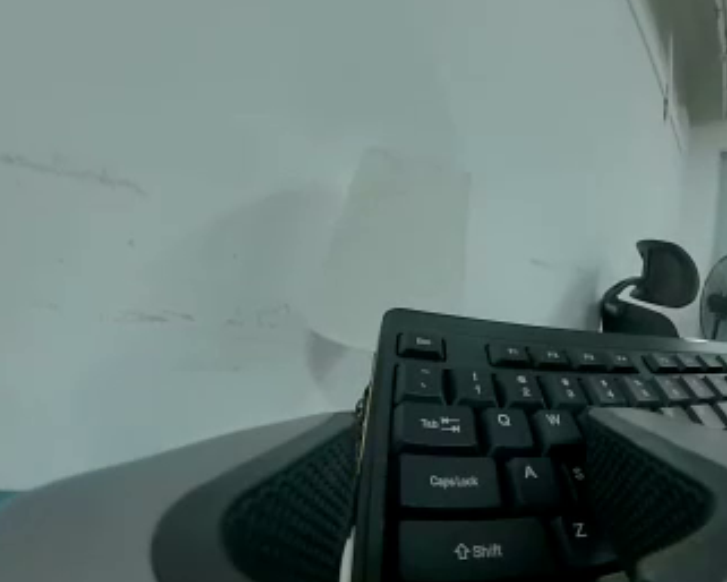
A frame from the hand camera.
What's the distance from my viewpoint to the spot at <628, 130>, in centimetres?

92.2

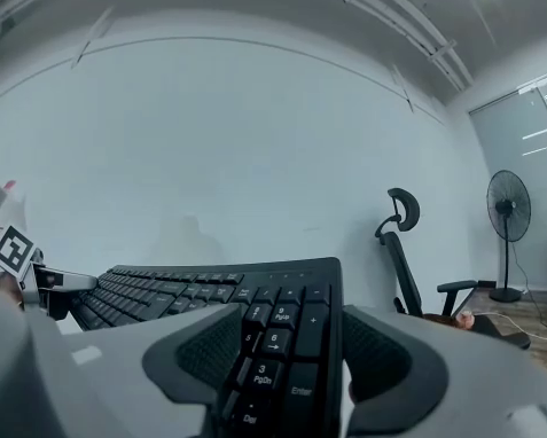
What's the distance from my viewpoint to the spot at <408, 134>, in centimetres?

108.5

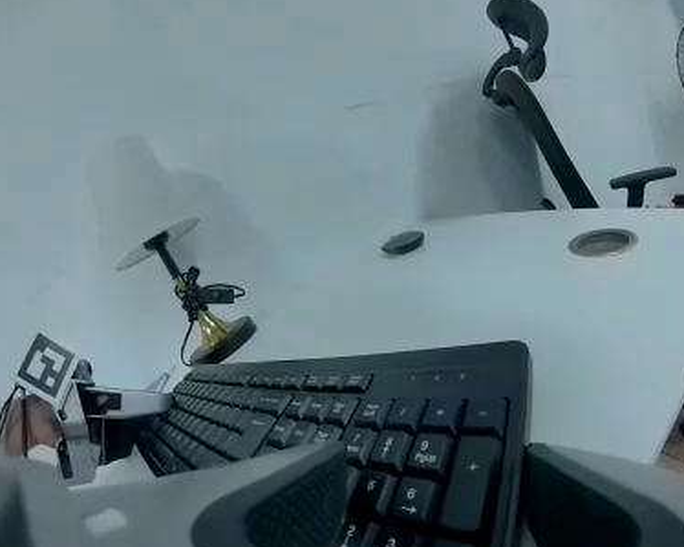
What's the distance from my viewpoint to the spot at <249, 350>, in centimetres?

41.1

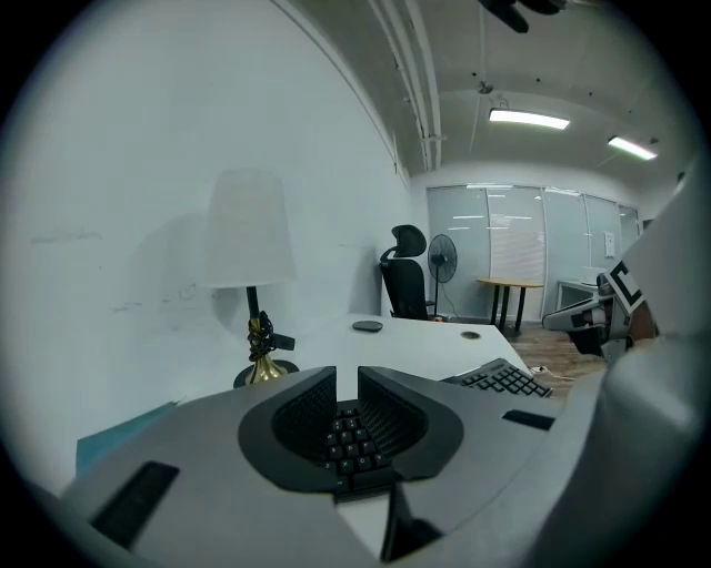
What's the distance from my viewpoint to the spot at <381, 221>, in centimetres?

121.1

